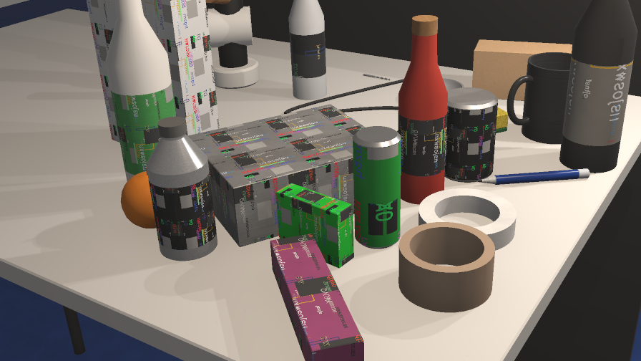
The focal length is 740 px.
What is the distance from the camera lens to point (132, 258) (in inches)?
33.71

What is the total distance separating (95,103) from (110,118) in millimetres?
190

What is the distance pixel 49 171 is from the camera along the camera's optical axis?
1.073 m

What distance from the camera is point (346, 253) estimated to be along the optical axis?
823 mm

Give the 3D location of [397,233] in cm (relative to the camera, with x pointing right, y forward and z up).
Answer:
(8.8, 85.2, -6.0)

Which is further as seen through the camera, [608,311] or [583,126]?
[608,311]

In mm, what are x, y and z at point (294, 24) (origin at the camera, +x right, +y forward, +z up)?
(-44, 1235, 259)

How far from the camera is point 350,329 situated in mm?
664

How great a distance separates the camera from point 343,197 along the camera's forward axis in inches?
35.72

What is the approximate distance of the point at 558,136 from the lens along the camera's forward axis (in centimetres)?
108.0

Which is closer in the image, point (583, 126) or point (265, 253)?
point (265, 253)

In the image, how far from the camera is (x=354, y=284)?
79.3 centimetres

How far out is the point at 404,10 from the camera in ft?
4.959

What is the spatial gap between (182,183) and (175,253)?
0.092 meters

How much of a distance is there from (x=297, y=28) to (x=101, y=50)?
1.064ft

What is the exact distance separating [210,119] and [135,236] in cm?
23.3

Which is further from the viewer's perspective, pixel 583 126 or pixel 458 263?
pixel 583 126
